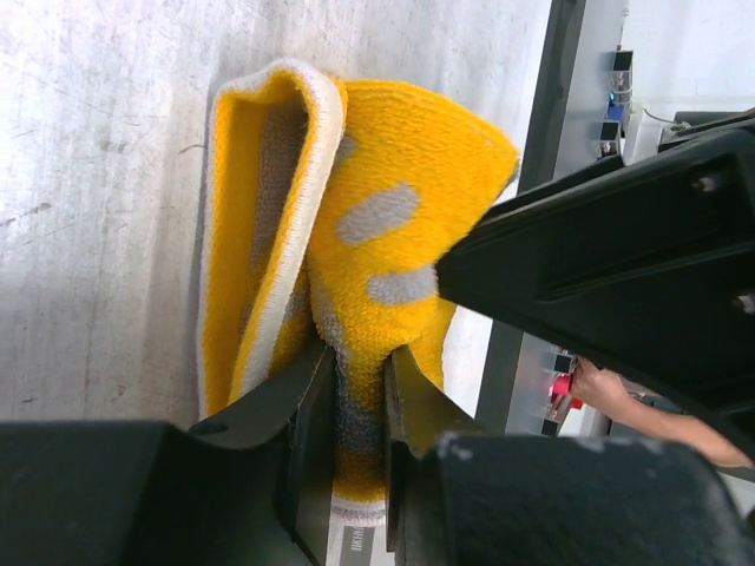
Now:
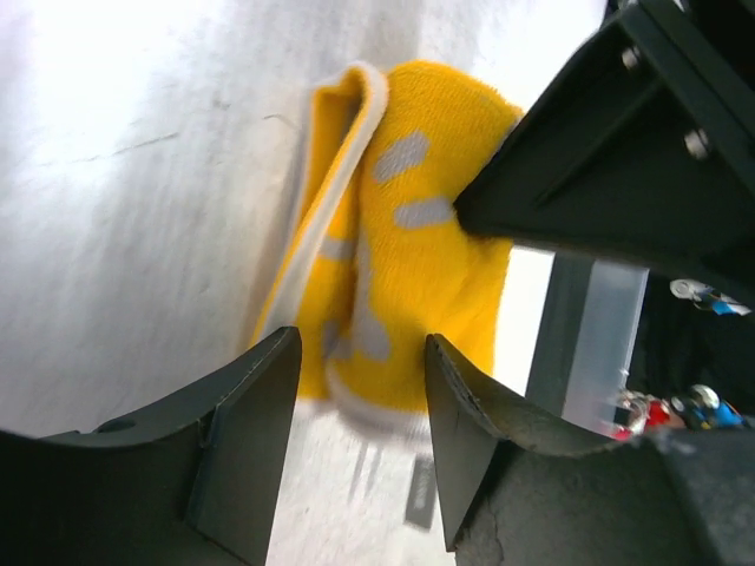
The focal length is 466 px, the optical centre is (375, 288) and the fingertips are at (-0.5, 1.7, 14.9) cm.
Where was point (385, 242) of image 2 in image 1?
[360, 314]
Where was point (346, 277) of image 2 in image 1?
[300, 333]
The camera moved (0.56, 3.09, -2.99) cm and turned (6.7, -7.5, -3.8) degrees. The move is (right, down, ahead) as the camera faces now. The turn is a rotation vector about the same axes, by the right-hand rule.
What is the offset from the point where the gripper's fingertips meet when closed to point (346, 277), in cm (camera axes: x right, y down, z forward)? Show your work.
In image 1: (300, 333)
Lens distortion: small
Corrected for the turn = (300, 333) rotated by (-6.7, 7.5, 3.8) degrees = (356, 385)
Disparity in y = 385 - 277 = 108 px
Pixels from centre = 385 - 288 = 97 px
Depth = (focal length · move down - pixels from centre · move ahead) / disparity = (466 · 3.09 - 97 · (-2.99)) / 108 = (1439.94 - (-290.03)) / 108 = 1729.97 / 108 = 16.0 cm
Right of the camera = (x - centre x) · depth / focal length = (346 - 375) · 16.0 / 466 = -1.0 cm
Down from the camera = (y - centre y) · depth / focal length = (277 - 288) · 16.0 / 466 = -0.4 cm
Offset = (right, down, depth) - fingertips = (-1.0, -0.4, 16.0) - (-0.5, 1.7, 14.9) = (-0.5, -2.1, 1.1) cm
If I closed now, would that point be between the fingertips? no
